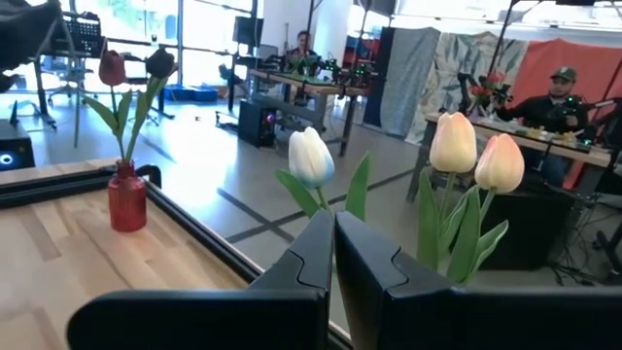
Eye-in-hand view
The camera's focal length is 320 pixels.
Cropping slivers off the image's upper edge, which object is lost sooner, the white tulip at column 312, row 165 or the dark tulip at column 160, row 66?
the dark tulip
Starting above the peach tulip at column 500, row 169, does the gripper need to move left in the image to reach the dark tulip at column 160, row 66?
yes
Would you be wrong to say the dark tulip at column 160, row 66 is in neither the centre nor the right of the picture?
no
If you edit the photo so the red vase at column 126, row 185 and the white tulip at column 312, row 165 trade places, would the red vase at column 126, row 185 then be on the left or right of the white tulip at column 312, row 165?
right
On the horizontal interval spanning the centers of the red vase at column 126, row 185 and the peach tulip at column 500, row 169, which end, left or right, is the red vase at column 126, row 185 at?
left
